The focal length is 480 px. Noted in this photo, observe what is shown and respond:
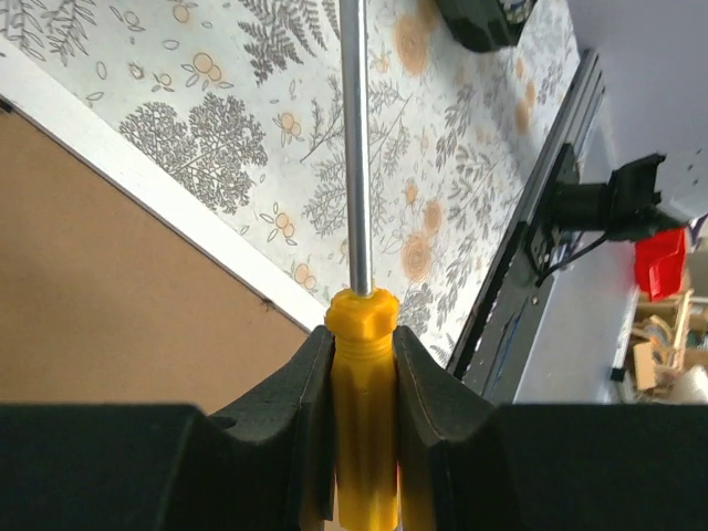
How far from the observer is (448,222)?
437 mm

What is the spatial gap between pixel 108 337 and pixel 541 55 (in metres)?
0.59

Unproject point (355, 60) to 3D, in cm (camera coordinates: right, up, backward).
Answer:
(0.0, 4.1, -9.5)

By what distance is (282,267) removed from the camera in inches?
11.69

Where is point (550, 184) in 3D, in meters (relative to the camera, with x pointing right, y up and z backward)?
(0.252, 0.104, -0.598)

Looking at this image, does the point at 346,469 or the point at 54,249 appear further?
the point at 54,249

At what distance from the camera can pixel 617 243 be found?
2.929 ft

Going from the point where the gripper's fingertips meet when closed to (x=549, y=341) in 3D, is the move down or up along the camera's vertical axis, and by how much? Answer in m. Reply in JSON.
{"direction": "down", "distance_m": 0.084}

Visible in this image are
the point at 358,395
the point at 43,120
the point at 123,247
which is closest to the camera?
the point at 358,395

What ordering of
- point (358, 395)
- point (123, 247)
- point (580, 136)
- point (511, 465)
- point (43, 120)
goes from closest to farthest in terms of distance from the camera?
point (511, 465) < point (358, 395) < point (43, 120) < point (123, 247) < point (580, 136)

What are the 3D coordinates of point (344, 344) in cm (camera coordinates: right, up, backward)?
(-0.2, -1.8, -10.8)

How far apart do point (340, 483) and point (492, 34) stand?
15.79 inches

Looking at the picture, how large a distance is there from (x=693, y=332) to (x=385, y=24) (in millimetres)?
4548

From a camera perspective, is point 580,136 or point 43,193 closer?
point 43,193

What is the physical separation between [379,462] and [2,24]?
21.5cm

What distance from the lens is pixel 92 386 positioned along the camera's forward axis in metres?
0.20

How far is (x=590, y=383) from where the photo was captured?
799 millimetres

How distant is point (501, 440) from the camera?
4.0 cm

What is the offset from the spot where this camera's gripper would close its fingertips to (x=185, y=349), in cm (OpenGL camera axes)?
(-8.4, -1.9, -7.9)

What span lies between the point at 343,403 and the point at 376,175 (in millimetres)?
268

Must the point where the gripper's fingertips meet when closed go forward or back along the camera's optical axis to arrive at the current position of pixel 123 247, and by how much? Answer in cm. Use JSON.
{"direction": "forward", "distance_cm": 5.6}

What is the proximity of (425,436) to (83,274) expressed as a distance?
0.569ft

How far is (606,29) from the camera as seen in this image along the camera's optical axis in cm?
71.1

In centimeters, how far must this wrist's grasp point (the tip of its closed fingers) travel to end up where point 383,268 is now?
22.3

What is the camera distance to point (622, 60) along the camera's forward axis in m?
0.74

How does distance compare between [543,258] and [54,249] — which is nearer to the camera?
[54,249]

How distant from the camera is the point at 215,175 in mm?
260
